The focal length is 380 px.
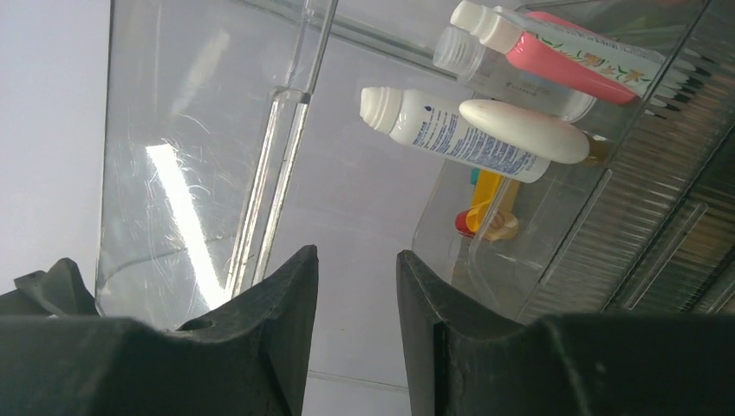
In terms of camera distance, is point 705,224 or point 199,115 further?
point 199,115

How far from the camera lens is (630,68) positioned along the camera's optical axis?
0.609 feet

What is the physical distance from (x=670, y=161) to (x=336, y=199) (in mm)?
548

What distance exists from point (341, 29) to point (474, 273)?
0.516 metres

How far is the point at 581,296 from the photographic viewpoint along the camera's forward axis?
0.697 ft

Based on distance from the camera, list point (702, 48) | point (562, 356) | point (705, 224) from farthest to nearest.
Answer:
point (705, 224), point (702, 48), point (562, 356)

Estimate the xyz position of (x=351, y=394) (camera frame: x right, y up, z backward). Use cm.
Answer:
(-2.1, -34.2, -70.0)

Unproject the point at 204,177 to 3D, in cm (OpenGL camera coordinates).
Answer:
(-27.6, 6.1, -64.9)

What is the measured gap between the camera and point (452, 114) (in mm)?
279

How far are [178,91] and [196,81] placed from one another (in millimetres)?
35

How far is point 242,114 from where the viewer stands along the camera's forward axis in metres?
0.658

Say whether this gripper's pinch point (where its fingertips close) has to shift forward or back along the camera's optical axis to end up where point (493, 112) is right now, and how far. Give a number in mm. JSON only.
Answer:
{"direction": "forward", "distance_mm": 75}

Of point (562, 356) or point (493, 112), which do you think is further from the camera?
point (493, 112)

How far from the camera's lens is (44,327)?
3.3 cm

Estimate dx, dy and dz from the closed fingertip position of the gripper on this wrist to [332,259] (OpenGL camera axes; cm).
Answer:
(-5.3, -6.9, -54.3)

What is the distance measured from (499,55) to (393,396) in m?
0.656

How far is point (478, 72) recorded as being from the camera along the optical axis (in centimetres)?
25.6

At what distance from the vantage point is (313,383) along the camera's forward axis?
68.6cm

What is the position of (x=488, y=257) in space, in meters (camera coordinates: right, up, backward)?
(0.128, -0.046, -0.383)

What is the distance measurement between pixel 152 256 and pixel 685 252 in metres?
0.696

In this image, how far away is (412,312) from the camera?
0.098 meters

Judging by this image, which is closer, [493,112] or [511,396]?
[511,396]

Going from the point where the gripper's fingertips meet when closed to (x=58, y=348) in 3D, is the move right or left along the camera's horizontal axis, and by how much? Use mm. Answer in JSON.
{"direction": "left", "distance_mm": 23}

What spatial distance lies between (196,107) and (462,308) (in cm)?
67.2

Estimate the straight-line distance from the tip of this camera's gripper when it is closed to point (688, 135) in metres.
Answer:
0.170

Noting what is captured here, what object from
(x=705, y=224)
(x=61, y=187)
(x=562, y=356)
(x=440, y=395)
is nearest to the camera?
(x=562, y=356)

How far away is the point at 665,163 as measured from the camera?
18.2 cm
